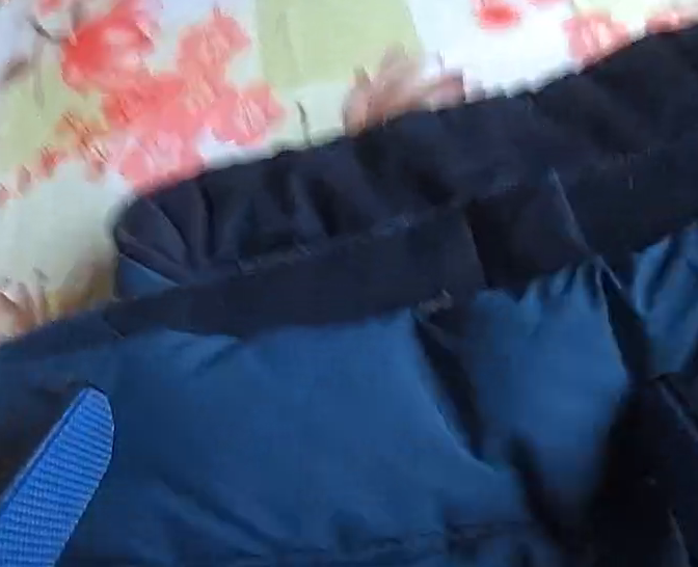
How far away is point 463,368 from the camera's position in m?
0.111

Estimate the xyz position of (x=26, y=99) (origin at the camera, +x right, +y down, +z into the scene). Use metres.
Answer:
(-0.137, -0.074, 0.238)

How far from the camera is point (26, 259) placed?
20.2cm

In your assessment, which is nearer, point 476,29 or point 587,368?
point 587,368

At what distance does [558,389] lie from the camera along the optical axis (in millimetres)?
107

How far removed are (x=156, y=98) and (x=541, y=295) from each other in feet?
0.544

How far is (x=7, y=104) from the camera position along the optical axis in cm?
23.9

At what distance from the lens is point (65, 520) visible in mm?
94

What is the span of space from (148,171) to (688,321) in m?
0.170

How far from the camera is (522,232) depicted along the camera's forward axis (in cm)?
12.8

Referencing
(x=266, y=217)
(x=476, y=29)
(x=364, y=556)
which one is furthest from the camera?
(x=476, y=29)

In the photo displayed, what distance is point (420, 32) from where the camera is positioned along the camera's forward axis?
0.211 m

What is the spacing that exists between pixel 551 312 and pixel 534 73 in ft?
0.370

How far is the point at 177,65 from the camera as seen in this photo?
227 mm

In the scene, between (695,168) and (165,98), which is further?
(165,98)

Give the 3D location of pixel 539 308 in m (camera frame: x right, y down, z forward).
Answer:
(0.035, 0.005, 0.114)

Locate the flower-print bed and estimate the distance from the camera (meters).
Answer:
(170,24), 0.239 meters

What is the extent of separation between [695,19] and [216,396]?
0.205 metres
